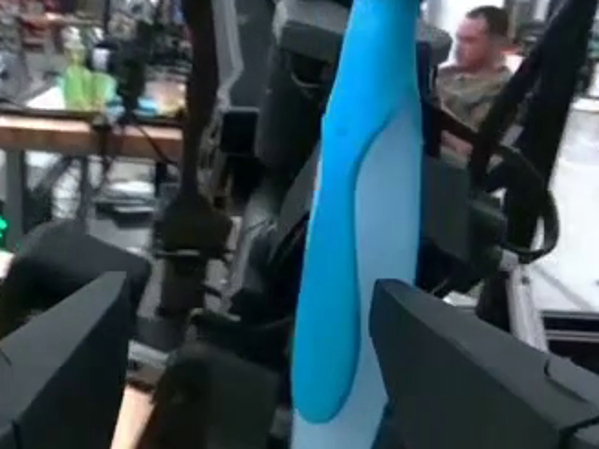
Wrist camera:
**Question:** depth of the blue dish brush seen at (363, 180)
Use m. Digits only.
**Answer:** 0.125

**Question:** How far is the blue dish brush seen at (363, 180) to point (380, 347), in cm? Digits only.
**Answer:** 3.5

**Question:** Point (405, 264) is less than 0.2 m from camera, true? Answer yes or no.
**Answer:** Yes

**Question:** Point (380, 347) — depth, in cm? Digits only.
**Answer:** 10.9

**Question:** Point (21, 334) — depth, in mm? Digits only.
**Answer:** 73

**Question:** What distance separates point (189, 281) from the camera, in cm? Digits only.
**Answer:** 73.5

